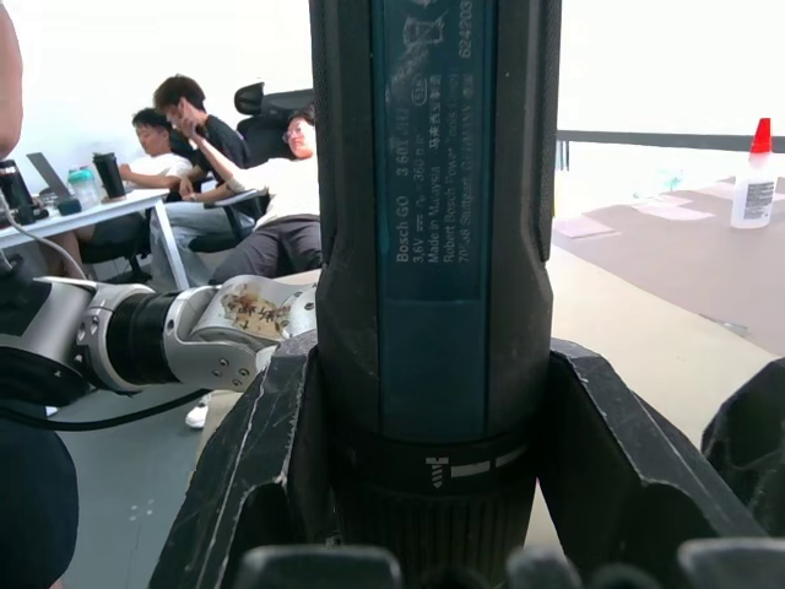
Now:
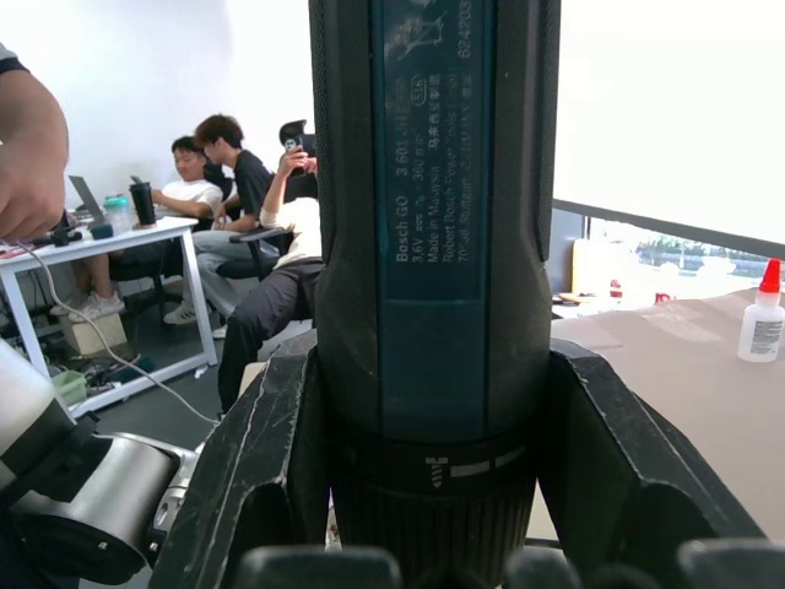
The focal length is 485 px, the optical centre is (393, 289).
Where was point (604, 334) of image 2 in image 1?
[595, 225]
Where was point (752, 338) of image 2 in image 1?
[745, 203]
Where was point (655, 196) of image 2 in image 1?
[633, 109]
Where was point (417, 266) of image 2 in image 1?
moved
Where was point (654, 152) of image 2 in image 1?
[629, 63]
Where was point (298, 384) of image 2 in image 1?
on the gripper
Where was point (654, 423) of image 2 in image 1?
on the gripper
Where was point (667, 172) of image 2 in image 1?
[644, 81]
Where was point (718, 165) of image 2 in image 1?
[694, 64]
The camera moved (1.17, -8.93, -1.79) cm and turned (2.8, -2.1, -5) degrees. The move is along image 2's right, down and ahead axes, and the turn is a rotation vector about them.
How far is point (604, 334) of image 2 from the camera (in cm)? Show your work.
In image 1: (595, 225)
Lens distortion: small
With the camera's turn undone = (595, 225) rotated by (-2.8, 2.1, 5) degrees = (619, 267)
Parallax in y = 267 - 334 = -67 px
Pixels from centre = 267 - 289 = -22 px
Depth = (focal length * move down - pixels from centre * move ahead) / parallax = (485 * (-8.93) - (-22) * (-1.79)) / (-67) = (-4331.05 - 39.38) / (-67) = -4370.43 / (-67) = 65.2 cm
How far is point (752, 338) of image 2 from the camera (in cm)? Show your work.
In image 1: (745, 203)
Lens distortion: small
With the camera's turn undone = (745, 203) rotated by (-2.8, 2.1, 5) degrees = (776, 258)
Parallax in y = 258 - 338 = -80 px
Pixels from centre = 258 - 289 = -31 px
Depth = (focal length * move down - pixels from centre * move ahead) / parallax = (485 * (-8.93) - (-31) * (-1.79)) / (-80) = (-4331.05 - 55.49) / (-80) = -4386.54 / (-80) = 54.8 cm
